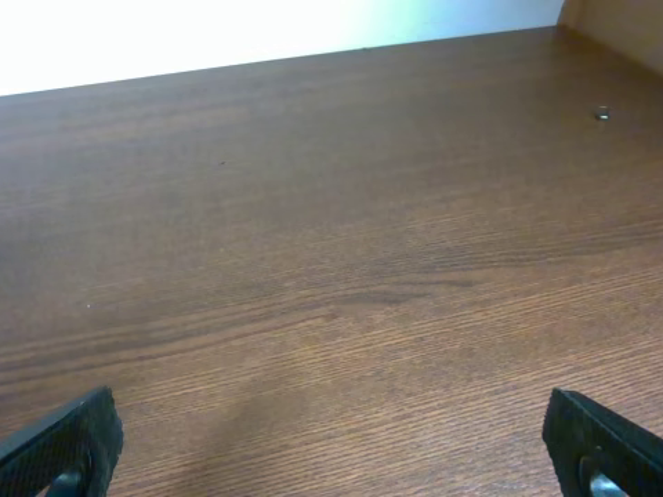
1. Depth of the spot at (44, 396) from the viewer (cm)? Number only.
24.8
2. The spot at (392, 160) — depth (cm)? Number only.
40.7
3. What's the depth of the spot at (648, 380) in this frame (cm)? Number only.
24.6
